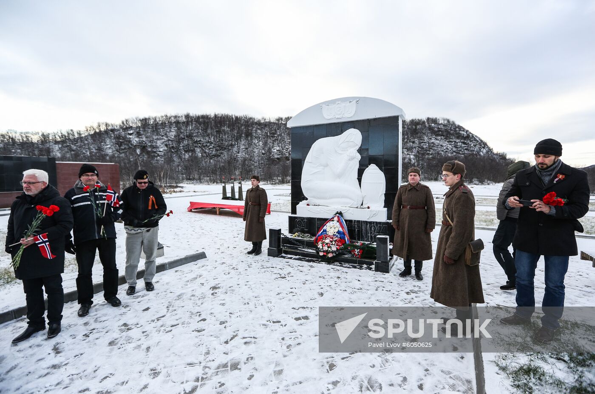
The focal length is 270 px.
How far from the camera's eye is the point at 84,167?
303cm

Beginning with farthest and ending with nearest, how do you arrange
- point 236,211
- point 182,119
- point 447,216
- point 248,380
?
point 182,119 > point 236,211 > point 447,216 > point 248,380

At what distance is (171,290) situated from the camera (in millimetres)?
3580

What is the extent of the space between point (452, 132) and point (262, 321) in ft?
259

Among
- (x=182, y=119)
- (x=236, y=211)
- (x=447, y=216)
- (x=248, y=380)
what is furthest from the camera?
(x=182, y=119)

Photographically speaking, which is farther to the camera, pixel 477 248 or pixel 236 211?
pixel 236 211

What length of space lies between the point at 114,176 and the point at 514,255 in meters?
14.0

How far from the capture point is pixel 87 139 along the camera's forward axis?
59.1 meters

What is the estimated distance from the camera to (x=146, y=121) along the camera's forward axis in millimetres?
66188

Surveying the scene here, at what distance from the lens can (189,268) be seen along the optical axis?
440cm

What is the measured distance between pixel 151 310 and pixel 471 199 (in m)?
3.51

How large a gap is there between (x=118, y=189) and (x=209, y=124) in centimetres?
5845

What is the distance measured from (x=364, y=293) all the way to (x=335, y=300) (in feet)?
1.43

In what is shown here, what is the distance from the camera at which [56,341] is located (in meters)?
2.46

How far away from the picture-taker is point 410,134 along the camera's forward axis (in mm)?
66562

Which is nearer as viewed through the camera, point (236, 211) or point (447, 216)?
point (447, 216)

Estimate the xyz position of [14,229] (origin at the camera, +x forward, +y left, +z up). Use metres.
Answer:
(2.52, 2.66, -0.31)

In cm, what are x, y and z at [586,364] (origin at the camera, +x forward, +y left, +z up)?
(185, -199, -116)

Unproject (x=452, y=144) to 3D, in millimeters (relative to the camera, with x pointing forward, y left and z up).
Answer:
(64438, -37251, 12485)

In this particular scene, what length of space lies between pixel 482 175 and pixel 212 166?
1570 inches

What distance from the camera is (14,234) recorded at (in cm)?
251

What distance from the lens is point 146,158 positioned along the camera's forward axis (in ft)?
176

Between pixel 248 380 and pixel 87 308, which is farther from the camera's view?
pixel 87 308
